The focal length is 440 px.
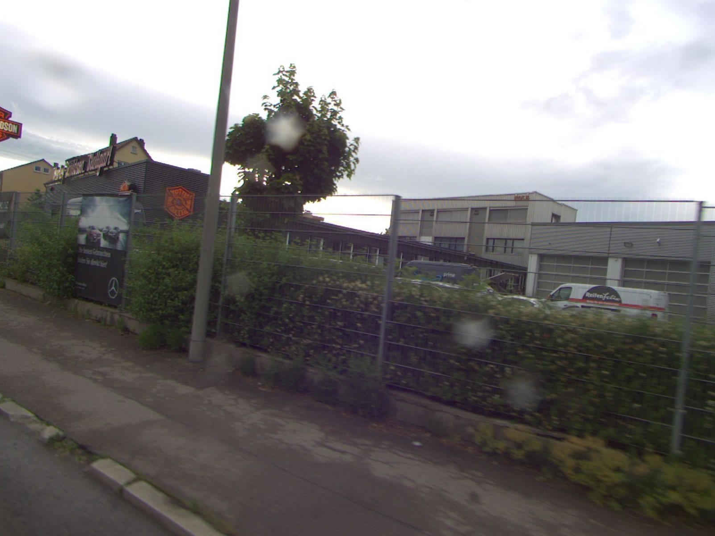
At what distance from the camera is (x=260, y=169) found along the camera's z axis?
8.46 m

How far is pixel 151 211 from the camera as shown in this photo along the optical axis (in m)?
7.02

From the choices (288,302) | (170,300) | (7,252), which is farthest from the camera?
(7,252)

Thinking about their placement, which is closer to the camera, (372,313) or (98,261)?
(372,313)

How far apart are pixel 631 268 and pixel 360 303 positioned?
27940 millimetres

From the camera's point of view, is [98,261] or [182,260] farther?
[98,261]

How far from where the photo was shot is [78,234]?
8297 millimetres

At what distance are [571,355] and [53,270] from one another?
8.74m

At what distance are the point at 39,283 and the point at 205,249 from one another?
17.5 feet

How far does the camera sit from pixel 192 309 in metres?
6.15

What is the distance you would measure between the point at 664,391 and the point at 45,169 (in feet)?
308

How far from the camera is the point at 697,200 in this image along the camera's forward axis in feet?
10.2

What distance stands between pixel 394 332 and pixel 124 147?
48526 mm

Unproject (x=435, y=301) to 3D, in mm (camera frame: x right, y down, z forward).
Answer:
(777, 322, 4375)

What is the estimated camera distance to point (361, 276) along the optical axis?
5238mm

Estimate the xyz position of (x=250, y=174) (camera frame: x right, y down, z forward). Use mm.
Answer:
(-2048, -1729, 8606)

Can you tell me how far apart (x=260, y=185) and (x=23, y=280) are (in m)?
5.71

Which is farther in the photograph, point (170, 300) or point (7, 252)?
point (7, 252)

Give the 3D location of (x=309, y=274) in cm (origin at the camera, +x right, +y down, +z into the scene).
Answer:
(-57, 8, 528)

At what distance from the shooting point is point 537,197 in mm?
3745

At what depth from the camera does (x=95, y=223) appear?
8022 mm

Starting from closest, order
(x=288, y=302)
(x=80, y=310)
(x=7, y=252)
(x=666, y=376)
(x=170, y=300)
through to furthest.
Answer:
(x=666, y=376) → (x=288, y=302) → (x=170, y=300) → (x=80, y=310) → (x=7, y=252)

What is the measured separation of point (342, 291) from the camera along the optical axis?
16.3ft
